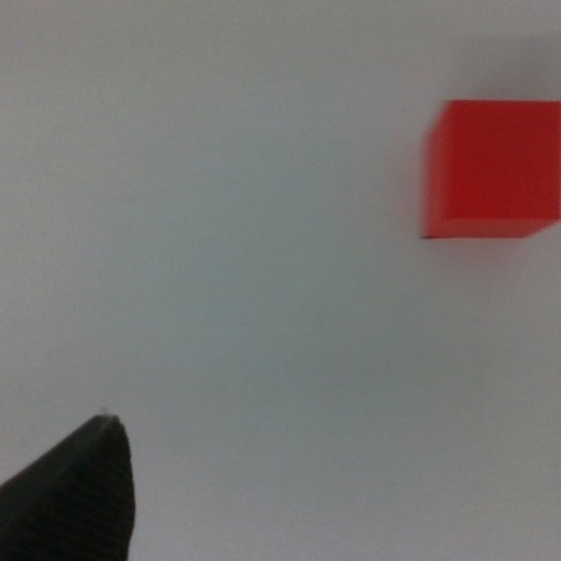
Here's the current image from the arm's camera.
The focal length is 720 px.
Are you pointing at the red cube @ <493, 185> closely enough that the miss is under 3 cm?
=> no
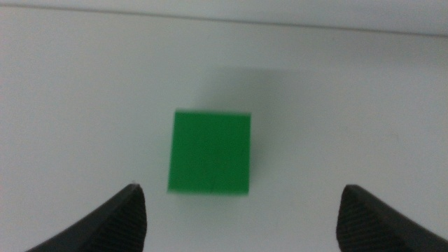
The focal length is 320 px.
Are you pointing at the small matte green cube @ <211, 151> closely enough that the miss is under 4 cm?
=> yes
